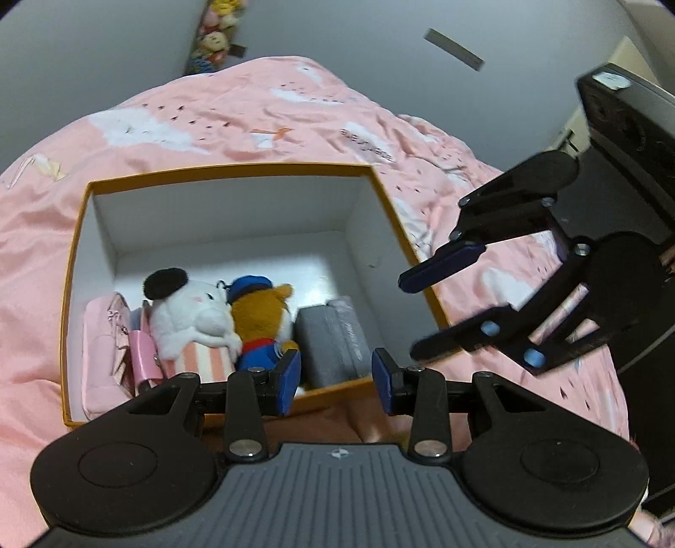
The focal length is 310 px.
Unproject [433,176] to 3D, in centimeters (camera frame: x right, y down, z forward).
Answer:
(23.6, -26.2, 73.5)

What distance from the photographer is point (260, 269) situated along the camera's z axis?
355mm

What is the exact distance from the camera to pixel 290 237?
15.49 inches

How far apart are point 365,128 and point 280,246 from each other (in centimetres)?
54.5

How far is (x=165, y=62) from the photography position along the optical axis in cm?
144.2

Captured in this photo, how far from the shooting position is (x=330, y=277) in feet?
1.238

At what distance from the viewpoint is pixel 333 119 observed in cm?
73.0

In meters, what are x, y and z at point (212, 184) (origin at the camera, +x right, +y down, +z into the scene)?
(-0.126, -0.097, 0.287)

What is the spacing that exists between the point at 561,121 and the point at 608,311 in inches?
98.36

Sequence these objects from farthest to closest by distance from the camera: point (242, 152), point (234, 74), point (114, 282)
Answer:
point (234, 74) → point (242, 152) → point (114, 282)

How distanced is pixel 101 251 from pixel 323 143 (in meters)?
0.563

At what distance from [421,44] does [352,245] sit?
6.541 ft

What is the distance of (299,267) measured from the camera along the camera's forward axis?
37.2 centimetres

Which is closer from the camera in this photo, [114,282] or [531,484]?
[531,484]

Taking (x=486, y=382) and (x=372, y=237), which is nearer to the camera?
(x=486, y=382)

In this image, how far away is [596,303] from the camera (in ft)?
0.356

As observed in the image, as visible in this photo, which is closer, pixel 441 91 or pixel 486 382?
pixel 486 382

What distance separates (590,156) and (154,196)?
0.355m

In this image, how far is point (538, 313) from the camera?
129mm

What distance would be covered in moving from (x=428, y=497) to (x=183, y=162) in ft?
1.570

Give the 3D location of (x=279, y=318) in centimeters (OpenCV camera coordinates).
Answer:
(-5.0, 3.2, 26.5)

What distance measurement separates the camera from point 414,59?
65.43 inches

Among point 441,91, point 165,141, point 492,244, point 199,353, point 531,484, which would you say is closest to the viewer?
point 531,484
